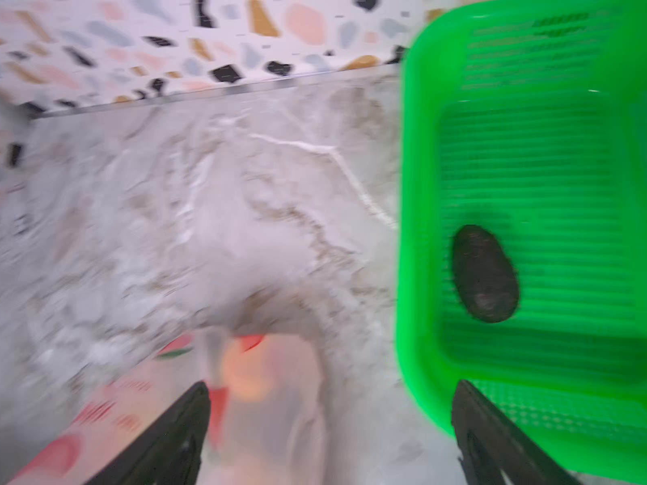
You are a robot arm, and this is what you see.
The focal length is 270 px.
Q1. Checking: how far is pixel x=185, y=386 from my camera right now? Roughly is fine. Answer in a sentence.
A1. The distance between the lens and pixel x=185, y=386 is 10 inches.

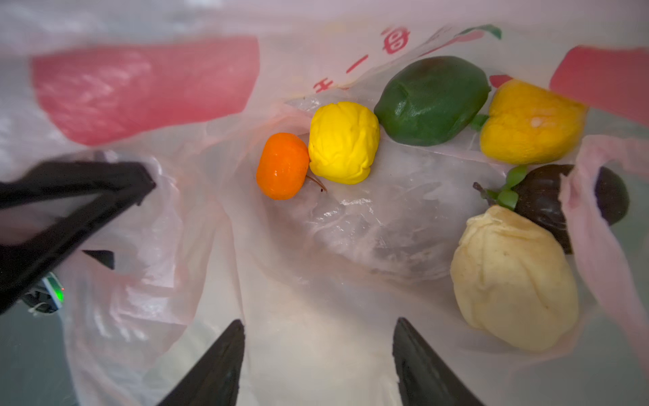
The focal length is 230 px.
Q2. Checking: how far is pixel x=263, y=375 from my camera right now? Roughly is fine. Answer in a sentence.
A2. The distance between the lens and pixel x=263, y=375 is 9 inches.

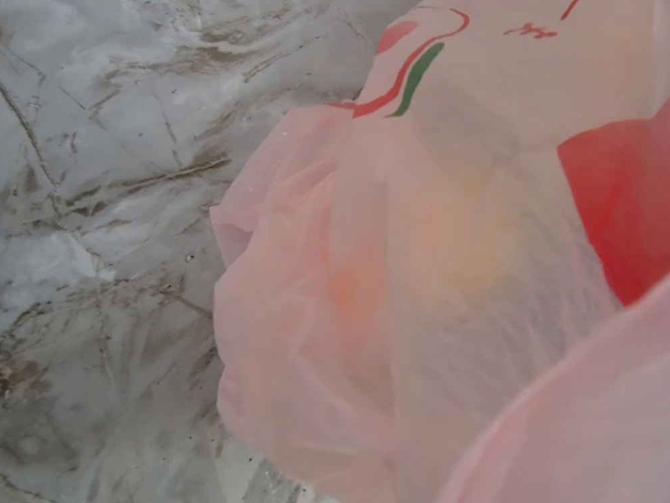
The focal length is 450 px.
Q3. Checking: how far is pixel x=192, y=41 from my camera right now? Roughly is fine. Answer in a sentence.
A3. The distance between the lens and pixel x=192, y=41 is 11 inches.

